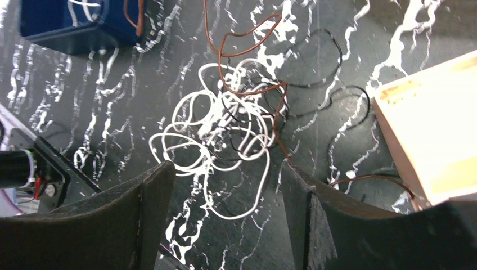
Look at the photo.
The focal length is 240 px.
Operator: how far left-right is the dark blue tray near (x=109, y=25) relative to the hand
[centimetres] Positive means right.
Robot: -13.7
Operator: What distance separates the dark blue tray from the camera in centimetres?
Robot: 27.6
